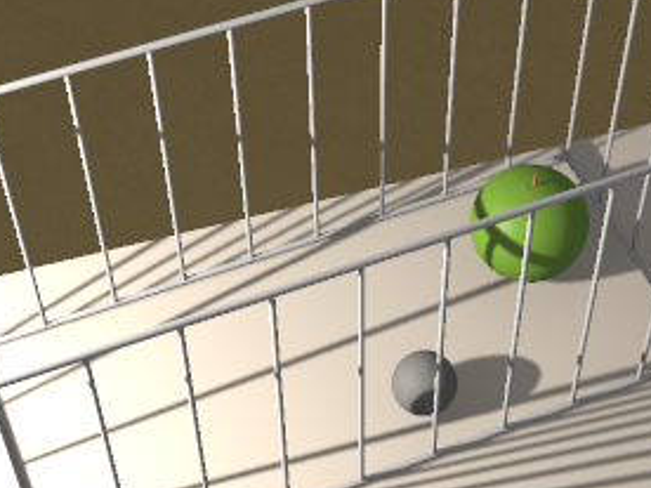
<question>What is the depth value of the ball near (421,383)?</question>
<answer>35.6 inches</answer>
<question>Could you estimate how far the spot at (557,189) is from the camera?</question>
<answer>37.6 inches</answer>
<question>What is the Euclidean distance between the spot at (17,29) and the ball near (421,383)?</question>
<answer>69.4 inches</answer>
